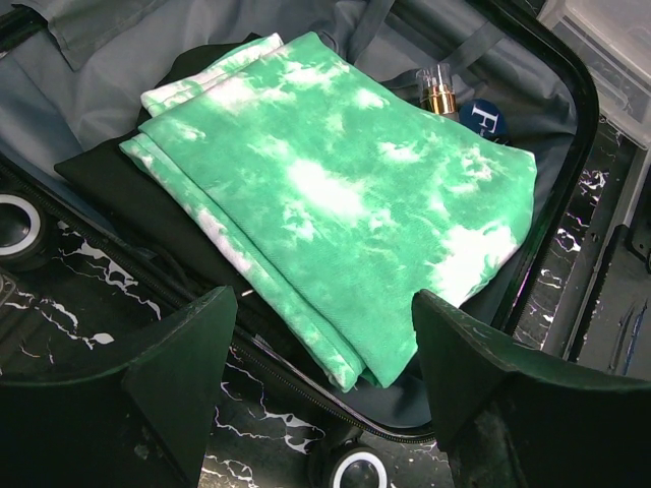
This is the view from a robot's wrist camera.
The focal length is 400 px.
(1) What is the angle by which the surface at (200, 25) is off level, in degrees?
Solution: 38
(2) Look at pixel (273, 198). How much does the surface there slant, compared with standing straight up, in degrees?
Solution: 76
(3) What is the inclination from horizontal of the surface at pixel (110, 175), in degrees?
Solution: 22
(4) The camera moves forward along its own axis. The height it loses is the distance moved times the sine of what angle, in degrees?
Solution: 68
